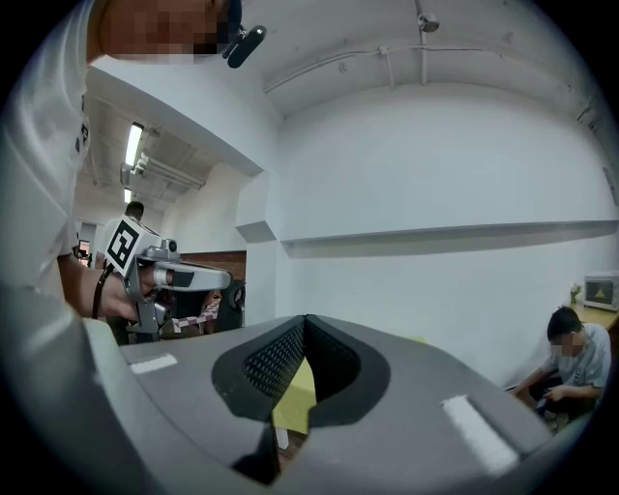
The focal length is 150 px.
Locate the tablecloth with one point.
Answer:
[296,396]

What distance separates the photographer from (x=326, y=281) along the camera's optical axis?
1199mm

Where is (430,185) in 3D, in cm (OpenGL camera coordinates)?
(82.4, 40.3, -77.3)

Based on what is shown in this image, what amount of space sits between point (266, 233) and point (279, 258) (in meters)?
0.250

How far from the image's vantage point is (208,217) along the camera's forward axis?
2.185 meters

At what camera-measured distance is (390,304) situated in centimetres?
93.6

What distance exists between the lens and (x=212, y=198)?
7.302 feet

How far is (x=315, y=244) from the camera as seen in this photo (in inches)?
51.14

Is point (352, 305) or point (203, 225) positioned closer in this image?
point (352, 305)

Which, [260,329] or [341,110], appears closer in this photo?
[260,329]

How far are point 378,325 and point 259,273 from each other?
1098 millimetres

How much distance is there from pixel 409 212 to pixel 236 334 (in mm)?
1064

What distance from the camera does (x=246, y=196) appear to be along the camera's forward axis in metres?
1.345

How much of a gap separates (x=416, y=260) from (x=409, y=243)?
0.440 feet

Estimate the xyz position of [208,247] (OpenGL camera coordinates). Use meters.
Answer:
(-1.574, -0.033, -2.036)

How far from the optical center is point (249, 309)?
1319mm

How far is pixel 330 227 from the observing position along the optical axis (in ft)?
3.532

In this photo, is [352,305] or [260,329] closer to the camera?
[260,329]
